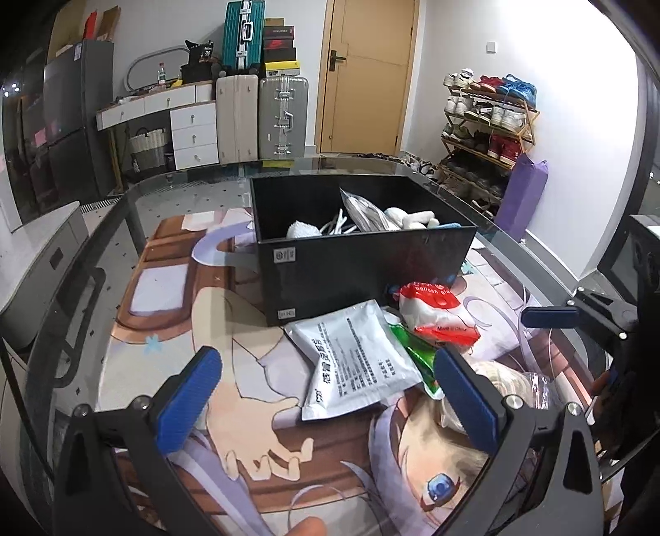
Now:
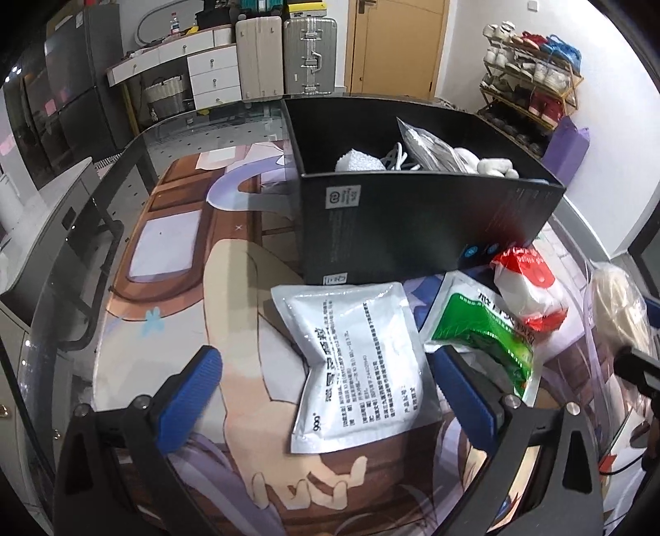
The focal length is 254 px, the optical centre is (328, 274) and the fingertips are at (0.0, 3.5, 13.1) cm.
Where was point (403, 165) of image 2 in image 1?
[343, 227]
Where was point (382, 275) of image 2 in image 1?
[322, 309]
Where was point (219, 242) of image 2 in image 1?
[203, 289]
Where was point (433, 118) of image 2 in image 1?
[374, 184]
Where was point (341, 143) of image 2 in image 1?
[296, 211]
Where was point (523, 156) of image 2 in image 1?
[444, 206]
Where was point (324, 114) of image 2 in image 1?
[281, 189]
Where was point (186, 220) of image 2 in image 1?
[176, 271]
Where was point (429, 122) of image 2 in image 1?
[370, 188]
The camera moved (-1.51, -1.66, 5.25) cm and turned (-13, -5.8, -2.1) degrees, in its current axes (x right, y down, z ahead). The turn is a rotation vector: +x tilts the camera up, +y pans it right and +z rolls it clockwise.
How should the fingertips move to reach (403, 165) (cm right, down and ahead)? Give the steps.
In image 1: (343, 227)
Lens distortion: too large to triangulate
Depth ~ 16.6 cm
Right of the camera ~ 5.4 cm
Down from the camera ~ -7.9 cm
Offset = (right, down, depth) - fingertips = (5.4, -7.9, 16.6) - (0.0, 3.5, 13.1) = (5.4, -11.4, 3.5) cm
Would closing now pinch that exact spot? no
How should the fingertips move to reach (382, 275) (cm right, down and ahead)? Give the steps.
In image 1: (322, 309)
Lens distortion: small
With the camera's turn undone = (322, 309) rotated by (13, 5.8, 2.1) degrees = (348, 251)
Disparity in x = 348 - 382 = -34 px
Pixels from centre = 348 - 328 = 20 px
Depth = (focal length * move right - pixels from centre * move ahead) / disparity = (254 * (-1.51) - 20 * 5.25) / (-34) = (-383.54 - 105) / (-34) = -488.54 / (-34) = 14.4 cm
Right of the camera = (x - centre x) * depth / focal length = (382 - 328) * 14.4 / 254 = 3.1 cm
Down from the camera = (y - centre y) * depth / focal length = (275 - 274) * 14.4 / 254 = 0.1 cm
Offset = (right, down, depth) - fingertips = (3.1, 0.1, 14.4) - (0.0, 3.5, 13.1) = (3.1, -3.4, 1.3) cm
Would closing now pinch that exact spot? no
